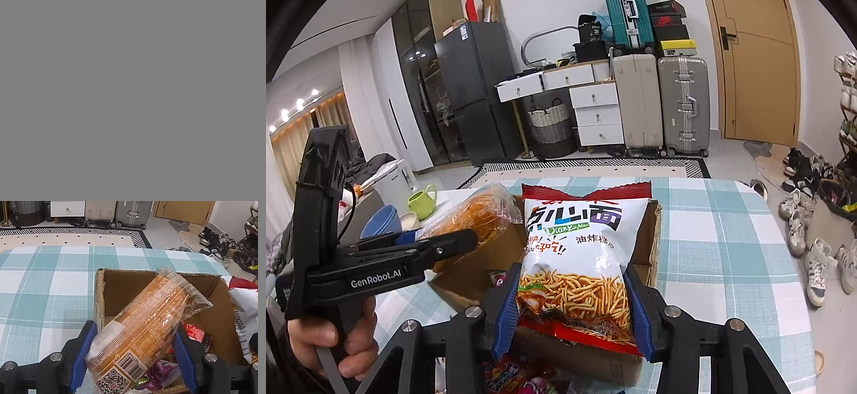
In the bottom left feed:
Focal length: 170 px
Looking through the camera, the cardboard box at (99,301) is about one hundred ninety-four millimetres away.
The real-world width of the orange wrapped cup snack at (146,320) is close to thirty-nine millimetres.
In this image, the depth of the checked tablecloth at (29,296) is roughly three hundred twelve millimetres.
